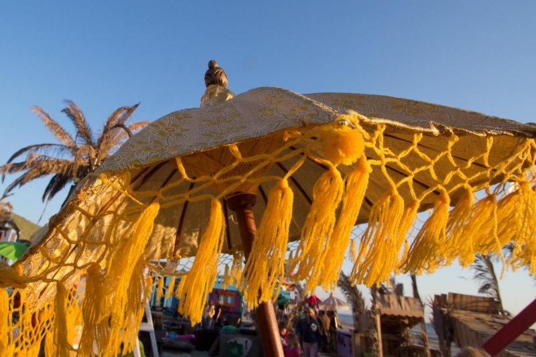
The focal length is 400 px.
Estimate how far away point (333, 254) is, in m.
0.562
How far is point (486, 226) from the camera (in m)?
0.715
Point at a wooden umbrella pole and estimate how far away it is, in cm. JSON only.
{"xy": [247, 243], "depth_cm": 81.4}
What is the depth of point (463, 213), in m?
0.679
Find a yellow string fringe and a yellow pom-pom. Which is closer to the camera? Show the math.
Yellow string fringe: pixel (269, 248), depth: about 57.6 cm
Yellow pom-pom: pixel (342, 143), depth: about 51.4 cm
Comparison: 51.4 < 57.6
Closer to the camera: yellow pom-pom
